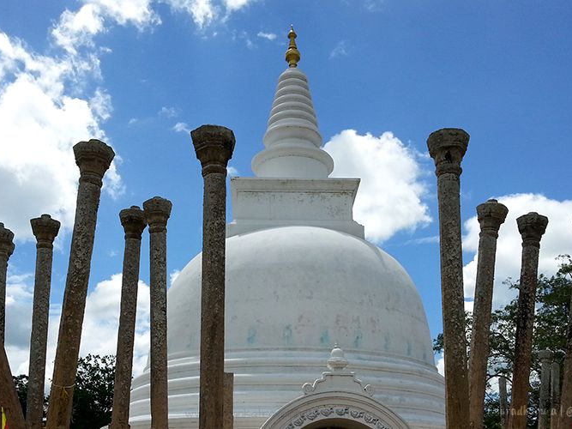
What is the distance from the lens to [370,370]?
21610 millimetres

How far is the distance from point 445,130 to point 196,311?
12.4m

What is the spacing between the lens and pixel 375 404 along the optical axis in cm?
1808

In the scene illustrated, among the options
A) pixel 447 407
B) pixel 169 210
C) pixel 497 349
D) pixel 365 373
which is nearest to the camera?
pixel 447 407

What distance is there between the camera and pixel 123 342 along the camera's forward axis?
1591 cm

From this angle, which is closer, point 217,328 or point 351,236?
point 217,328

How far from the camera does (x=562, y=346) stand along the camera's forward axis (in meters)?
34.3

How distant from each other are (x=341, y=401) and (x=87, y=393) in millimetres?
29866

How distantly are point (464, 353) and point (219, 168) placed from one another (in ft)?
15.7

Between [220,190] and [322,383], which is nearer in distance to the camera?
[220,190]

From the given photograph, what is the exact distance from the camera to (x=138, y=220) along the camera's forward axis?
16.6 meters

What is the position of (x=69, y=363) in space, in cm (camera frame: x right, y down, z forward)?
(-331, 227, 1226)

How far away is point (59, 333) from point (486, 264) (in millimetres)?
8011

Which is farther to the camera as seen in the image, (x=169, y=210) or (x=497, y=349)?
(x=497, y=349)

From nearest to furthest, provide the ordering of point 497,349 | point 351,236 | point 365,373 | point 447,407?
point 447,407
point 365,373
point 351,236
point 497,349

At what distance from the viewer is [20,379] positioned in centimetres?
4720

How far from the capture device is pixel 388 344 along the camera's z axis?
22.7m

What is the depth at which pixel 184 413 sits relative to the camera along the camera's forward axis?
20904 millimetres

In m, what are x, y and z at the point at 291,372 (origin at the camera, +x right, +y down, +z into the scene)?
(0.14, 4.17, 21.19)

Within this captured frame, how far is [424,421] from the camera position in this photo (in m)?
21.1

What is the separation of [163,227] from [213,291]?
460cm

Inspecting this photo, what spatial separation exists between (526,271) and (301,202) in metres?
13.1

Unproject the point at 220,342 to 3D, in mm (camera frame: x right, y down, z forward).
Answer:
(-979, 1925, 12064)
